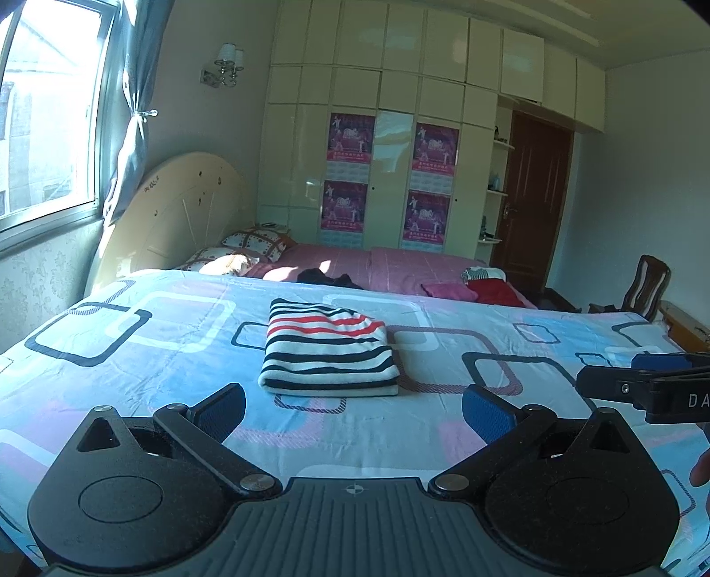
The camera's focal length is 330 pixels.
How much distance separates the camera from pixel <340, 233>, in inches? Somewhere near 116.3 in.
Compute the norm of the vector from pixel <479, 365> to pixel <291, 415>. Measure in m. It's about 0.381 m.
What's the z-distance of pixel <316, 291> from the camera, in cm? It's roughly 88.6 cm from the lens.
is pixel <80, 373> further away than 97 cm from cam No.
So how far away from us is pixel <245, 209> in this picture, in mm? The depth is 2391 mm.
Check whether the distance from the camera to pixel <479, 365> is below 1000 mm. Yes.
